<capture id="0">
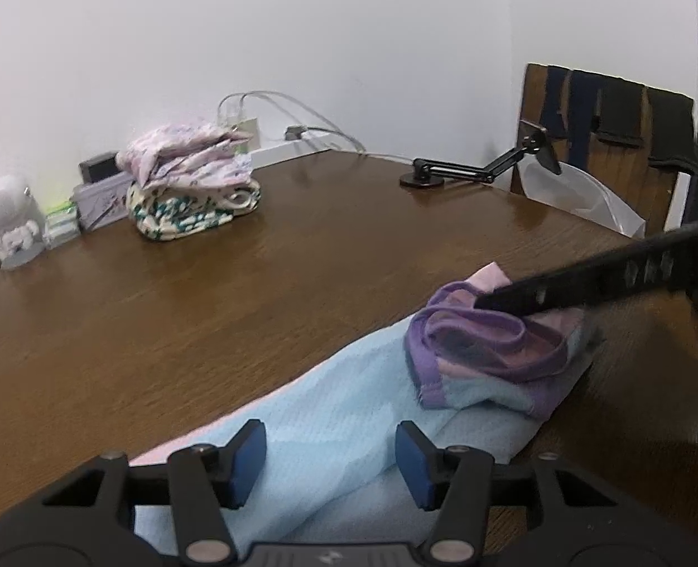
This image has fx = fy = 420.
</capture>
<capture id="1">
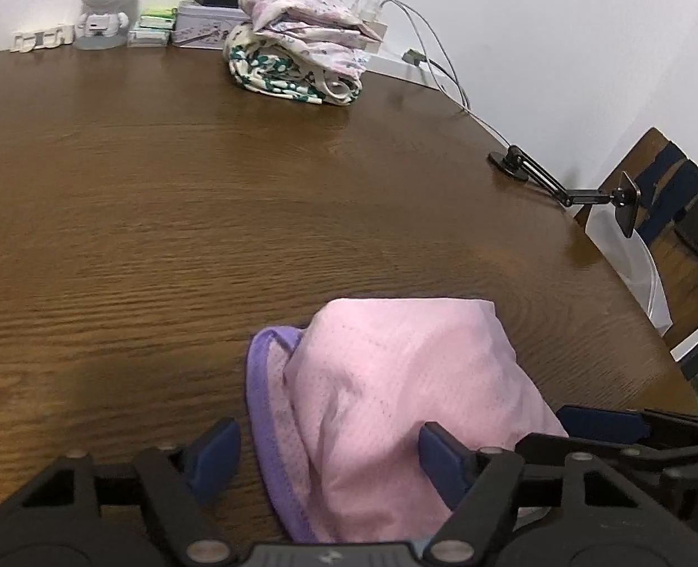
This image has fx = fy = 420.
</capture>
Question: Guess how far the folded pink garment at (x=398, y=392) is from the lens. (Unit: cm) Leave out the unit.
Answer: 15.8

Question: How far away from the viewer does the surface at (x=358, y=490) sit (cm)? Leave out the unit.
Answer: 13.6

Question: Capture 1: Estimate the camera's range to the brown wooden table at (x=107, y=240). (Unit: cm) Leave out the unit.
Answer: 20.8

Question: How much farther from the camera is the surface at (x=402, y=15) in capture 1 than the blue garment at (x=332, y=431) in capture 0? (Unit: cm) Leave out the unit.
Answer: 42.7

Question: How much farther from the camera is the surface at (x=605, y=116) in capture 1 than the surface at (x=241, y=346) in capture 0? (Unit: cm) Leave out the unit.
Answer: 64.4

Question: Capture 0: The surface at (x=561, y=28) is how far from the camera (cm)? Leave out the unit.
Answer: 88.9

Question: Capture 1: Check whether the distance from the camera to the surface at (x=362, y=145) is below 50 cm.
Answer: Yes.

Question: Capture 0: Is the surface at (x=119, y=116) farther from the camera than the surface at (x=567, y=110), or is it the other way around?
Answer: surface at (x=567, y=110)

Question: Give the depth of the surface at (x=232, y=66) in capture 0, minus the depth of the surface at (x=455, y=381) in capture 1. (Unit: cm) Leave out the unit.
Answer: 45.0

